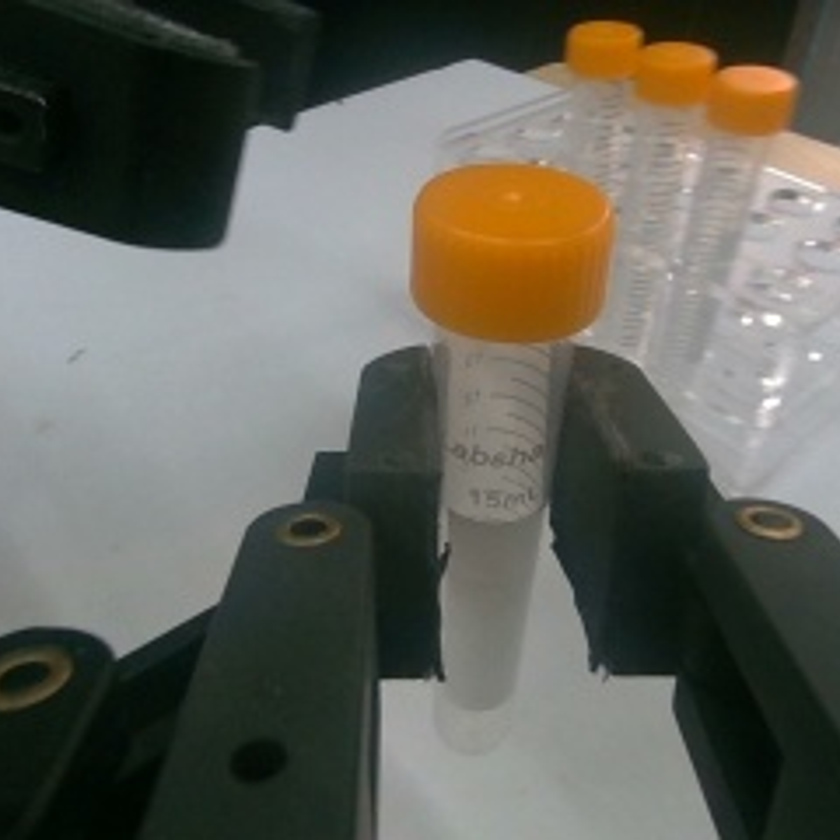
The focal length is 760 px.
Operator: How wide is the orange cap at column 509, row 253 where the fingers would close on it in inches?
Robot: Side to side, the width of the orange cap at column 509, row 253 is about 0.7 inches.
Operator: depth from camera for the orange cap at column 509, row 253
Give it in inches.
Robot: In camera coordinates, the orange cap at column 509, row 253 has a depth of 2.6 inches.
